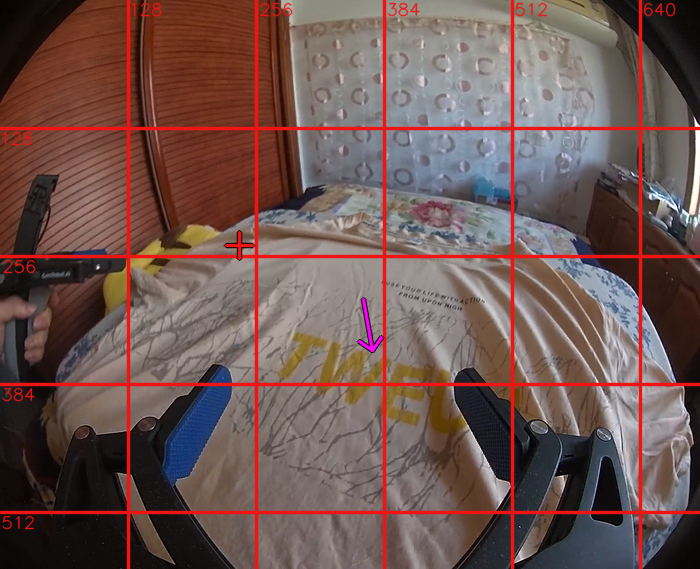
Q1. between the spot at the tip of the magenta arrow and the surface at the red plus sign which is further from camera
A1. the surface at the red plus sign

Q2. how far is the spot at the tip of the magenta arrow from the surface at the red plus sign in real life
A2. 24.2 cm

